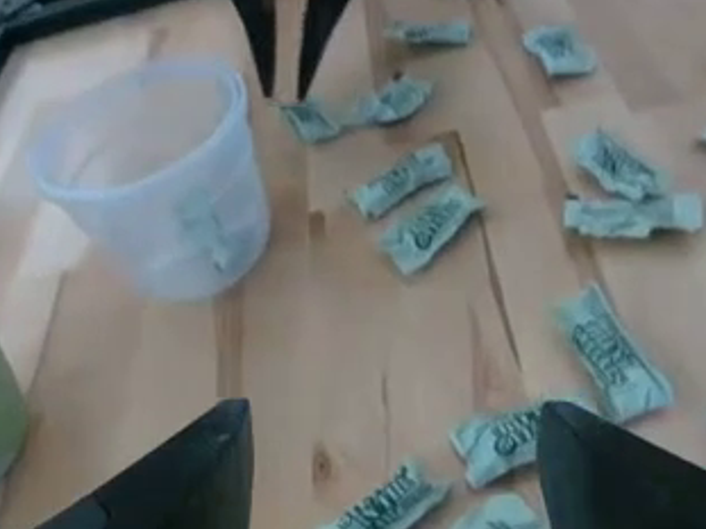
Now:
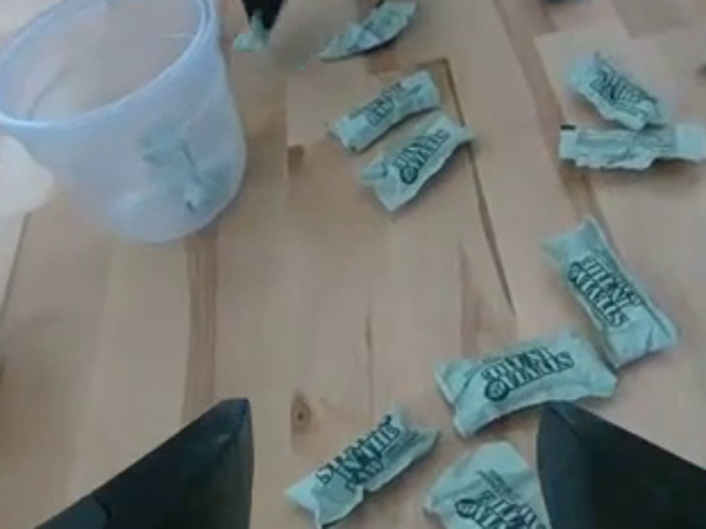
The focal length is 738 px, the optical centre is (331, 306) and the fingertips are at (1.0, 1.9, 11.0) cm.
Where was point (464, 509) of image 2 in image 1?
out of view
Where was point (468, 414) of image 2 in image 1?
[479, 467]
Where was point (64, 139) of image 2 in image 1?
[103, 206]
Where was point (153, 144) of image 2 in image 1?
[185, 211]
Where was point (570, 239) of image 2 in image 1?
[574, 303]
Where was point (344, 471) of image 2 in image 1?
[362, 519]
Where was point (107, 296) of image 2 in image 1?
[139, 351]
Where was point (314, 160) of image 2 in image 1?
[334, 225]
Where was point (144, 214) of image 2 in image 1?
[174, 274]
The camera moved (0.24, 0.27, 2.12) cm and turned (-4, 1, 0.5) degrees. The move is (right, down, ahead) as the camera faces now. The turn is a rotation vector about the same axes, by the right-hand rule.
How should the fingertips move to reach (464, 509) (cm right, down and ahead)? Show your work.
Same point in image 1: out of view, so can't triangulate
Depth ≈ 22.9 cm
Right of the camera = (x - centre x) · depth / focal length = (464 - 331) · 22.9 / 738 = 4.1 cm
Down from the camera = (y - centre y) · depth / focal length = (509 - 306) · 22.9 / 738 = 6.3 cm
From the fingertips = (right, down, depth) - fingertips = (4.1, 6.3, 22.9) - (1.0, 1.9, 11.0) = (3.1, 4.4, 11.9) cm
Between the fingers? no
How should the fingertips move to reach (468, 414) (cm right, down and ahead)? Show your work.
Same point in image 1: (479, 467)
Lens distortion: small
With the camera's turn undone = (479, 467) rotated by (4, -1, -0.5) degrees = (465, 412)
Shift in x = 465 - 468 = -3 px, too small to triangulate
Depth ≈ 24.7 cm
Right of the camera = (x - centre x) · depth / focal length = (468 - 331) · 24.7 / 738 = 4.6 cm
Down from the camera = (y - centre y) · depth / focal length = (414 - 306) · 24.7 / 738 = 3.6 cm
From the fingertips = (right, down, depth) - fingertips = (4.6, 3.6, 24.7) - (1.0, 1.9, 11.0) = (3.6, 1.7, 13.7) cm
Between the fingers? no
